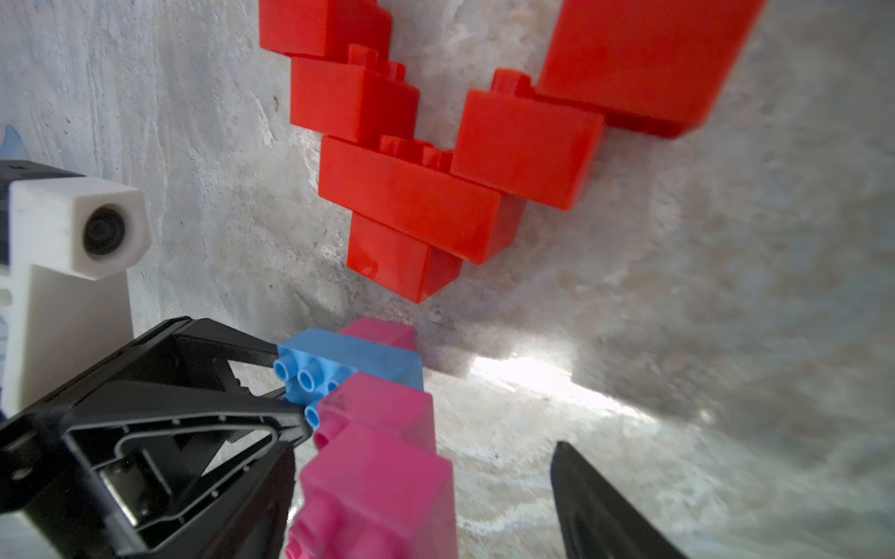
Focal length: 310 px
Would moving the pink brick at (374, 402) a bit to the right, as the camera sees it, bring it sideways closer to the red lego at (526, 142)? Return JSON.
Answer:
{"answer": "yes"}
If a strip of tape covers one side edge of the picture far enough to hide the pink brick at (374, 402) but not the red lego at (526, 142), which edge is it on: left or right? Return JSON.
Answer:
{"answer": "left"}
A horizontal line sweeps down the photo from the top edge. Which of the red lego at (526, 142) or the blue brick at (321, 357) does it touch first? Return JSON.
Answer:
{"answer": "the red lego"}
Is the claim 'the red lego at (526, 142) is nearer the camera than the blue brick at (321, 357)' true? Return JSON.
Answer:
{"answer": "yes"}
